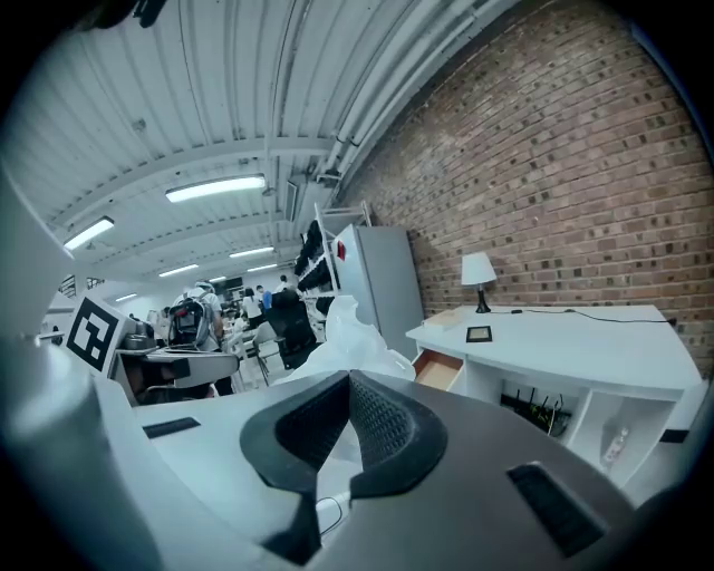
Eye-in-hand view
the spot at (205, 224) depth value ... 2.52 meters
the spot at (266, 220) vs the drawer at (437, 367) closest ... the drawer at (437, 367)
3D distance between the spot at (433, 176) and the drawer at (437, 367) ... 1.36 meters
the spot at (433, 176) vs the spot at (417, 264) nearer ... the spot at (433, 176)
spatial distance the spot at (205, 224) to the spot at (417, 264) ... 3.72 meters
